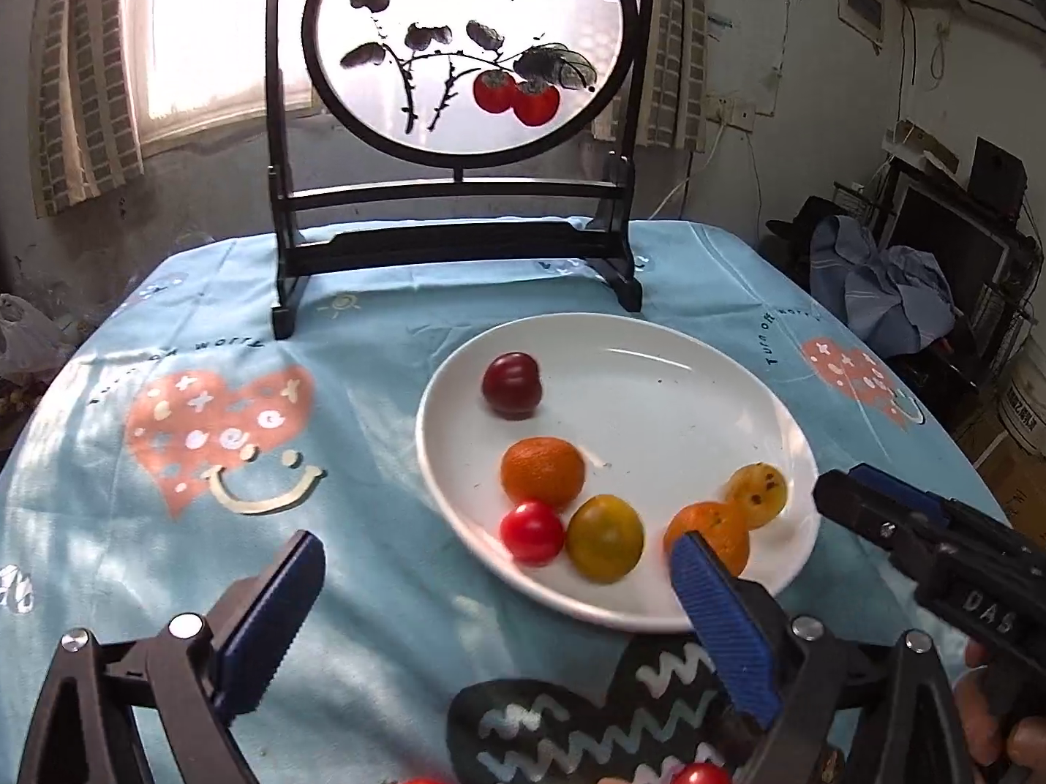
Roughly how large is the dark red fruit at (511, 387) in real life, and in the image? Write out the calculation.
True size ~ 4.2 cm
Edges: (506, 354), (517, 418)
Apparent size = sqrt((517 - 506)**2 + (418 - 354)**2) = 65 px
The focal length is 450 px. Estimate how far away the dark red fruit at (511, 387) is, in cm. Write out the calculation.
Depth = focal length * true size / apparent size = 450 * 4.2 / 65 = 29.1 cm
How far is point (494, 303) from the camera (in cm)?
41.5
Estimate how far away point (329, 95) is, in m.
0.325
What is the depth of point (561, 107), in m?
0.340
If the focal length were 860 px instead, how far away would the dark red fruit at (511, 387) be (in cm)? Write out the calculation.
Depth = focal length * true size / apparent size = 860 * 4.2 / 65 = 55.6 cm
